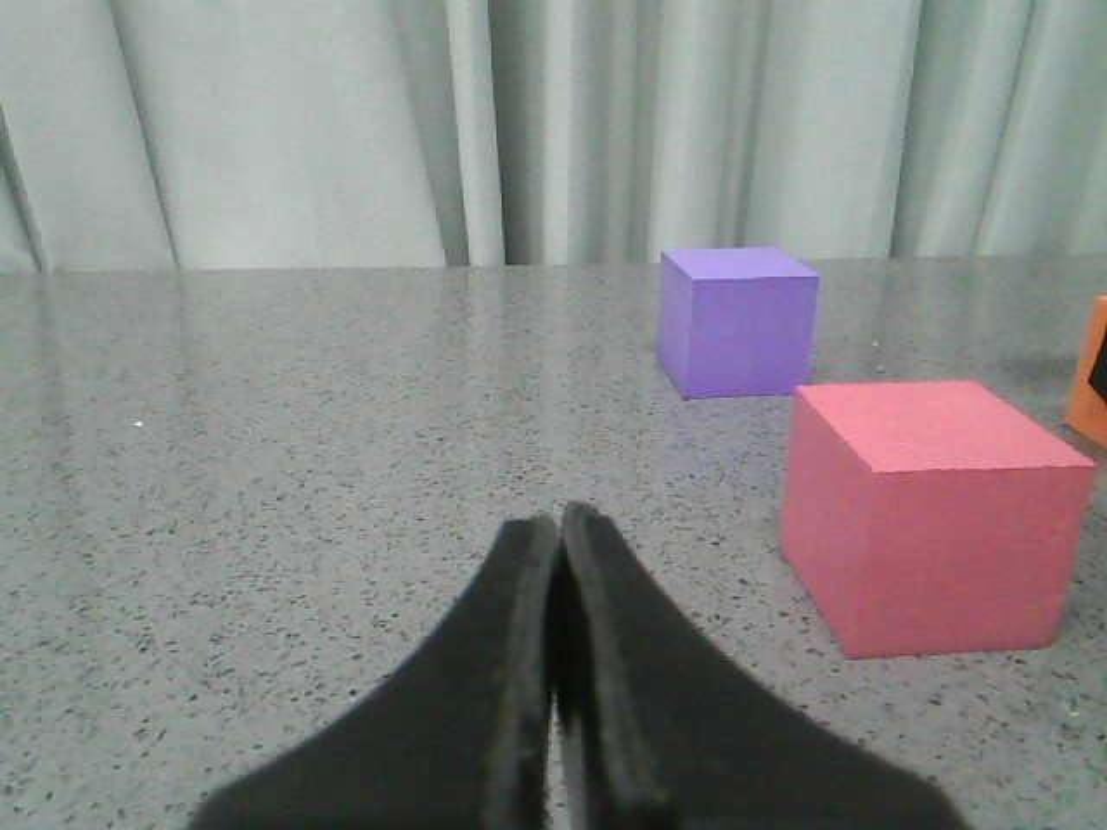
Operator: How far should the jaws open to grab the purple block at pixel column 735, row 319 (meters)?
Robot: It's about 0.080 m across.
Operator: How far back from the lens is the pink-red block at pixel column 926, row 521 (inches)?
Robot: Looks like 8.8 in.
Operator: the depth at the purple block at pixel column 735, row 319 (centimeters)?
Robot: It's roughly 39.6 cm from the lens.
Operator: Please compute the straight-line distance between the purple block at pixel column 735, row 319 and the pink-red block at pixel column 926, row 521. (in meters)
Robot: approx 0.185 m
